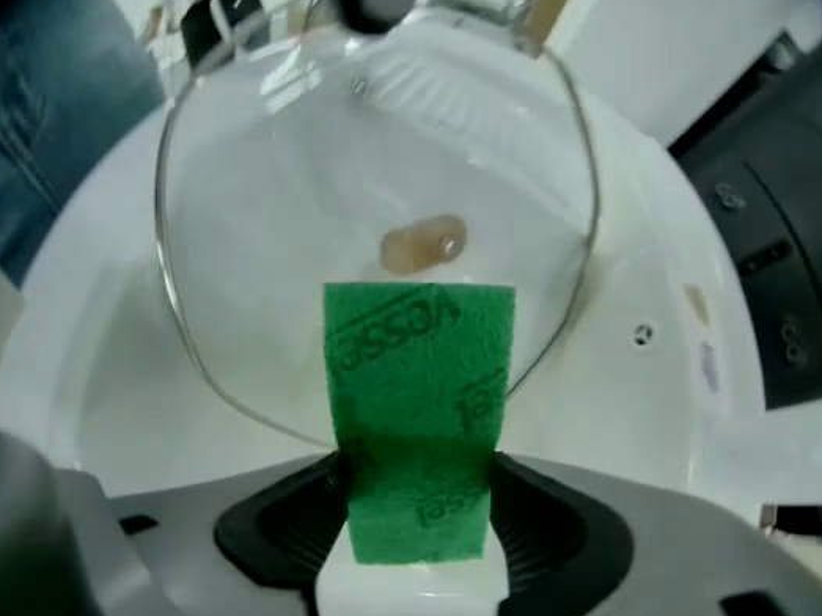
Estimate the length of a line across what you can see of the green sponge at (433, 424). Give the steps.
True size ≈ 6.7 cm
Opposite edges: (333, 424), (500, 424)
Apparent size = 500 - 333 = 167 px
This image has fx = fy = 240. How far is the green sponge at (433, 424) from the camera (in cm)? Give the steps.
Distance from the camera = focal length × true size / apparent size = 240 × 6.7 / 167 = 9.6 cm
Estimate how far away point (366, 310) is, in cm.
8.5
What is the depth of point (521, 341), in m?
0.223
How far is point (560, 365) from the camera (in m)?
0.210
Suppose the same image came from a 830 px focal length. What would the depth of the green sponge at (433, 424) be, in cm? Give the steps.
Distance from the camera = focal length × true size / apparent size = 830 × 6.7 / 167 = 33.3 cm
